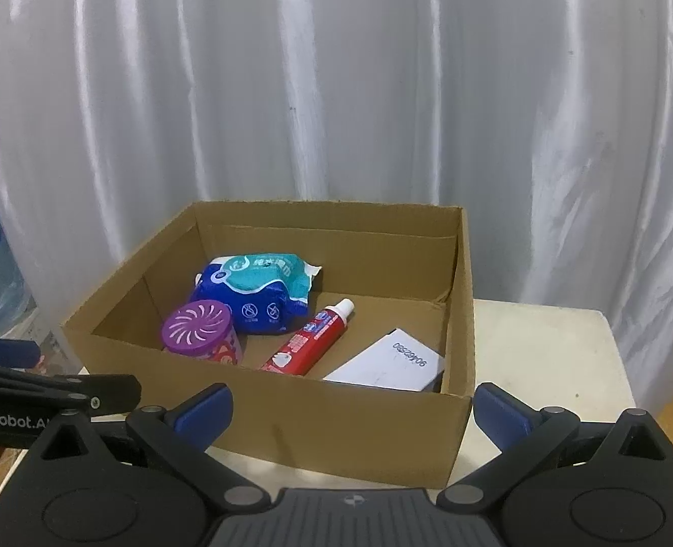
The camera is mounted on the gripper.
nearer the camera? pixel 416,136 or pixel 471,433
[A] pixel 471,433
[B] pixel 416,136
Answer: A
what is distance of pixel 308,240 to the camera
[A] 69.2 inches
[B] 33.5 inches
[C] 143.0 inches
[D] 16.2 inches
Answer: D
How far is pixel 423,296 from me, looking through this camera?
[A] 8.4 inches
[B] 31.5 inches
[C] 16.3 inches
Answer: C
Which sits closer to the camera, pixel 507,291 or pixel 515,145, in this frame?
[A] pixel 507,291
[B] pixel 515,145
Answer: B
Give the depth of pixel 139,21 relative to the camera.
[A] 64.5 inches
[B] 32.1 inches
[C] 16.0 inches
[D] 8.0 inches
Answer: C
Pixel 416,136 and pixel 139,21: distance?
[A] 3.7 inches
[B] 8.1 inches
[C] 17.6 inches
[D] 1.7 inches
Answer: C
